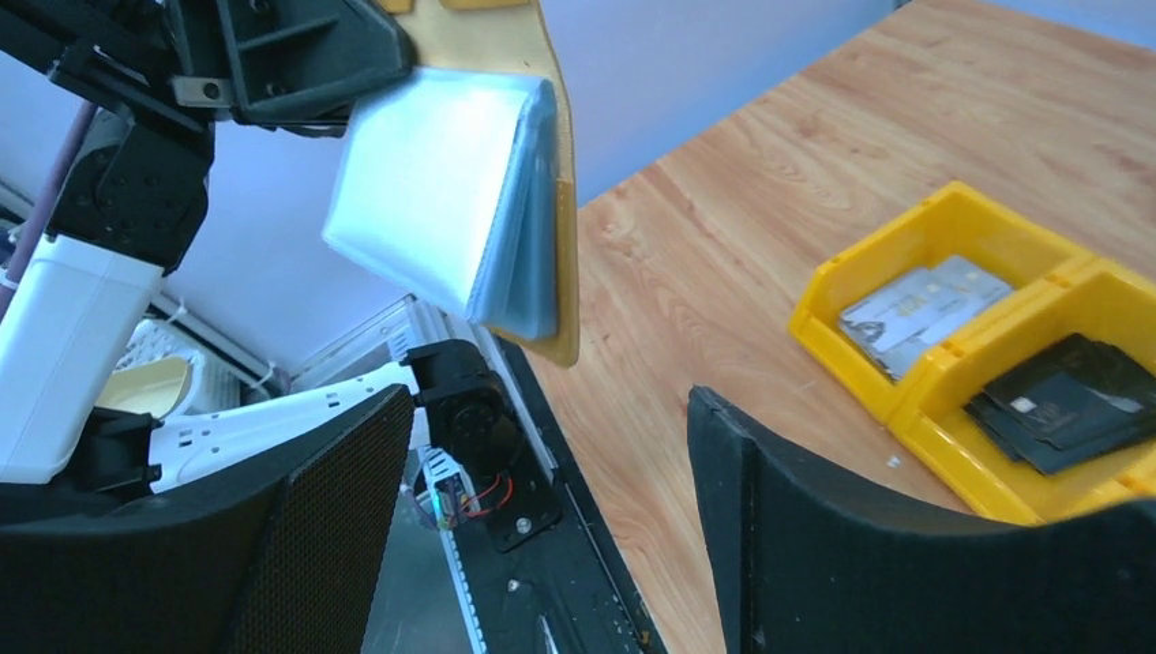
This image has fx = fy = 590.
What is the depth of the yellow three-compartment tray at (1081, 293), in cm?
40.4
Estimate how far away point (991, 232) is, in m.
0.47
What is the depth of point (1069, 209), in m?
0.52
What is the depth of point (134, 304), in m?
0.31
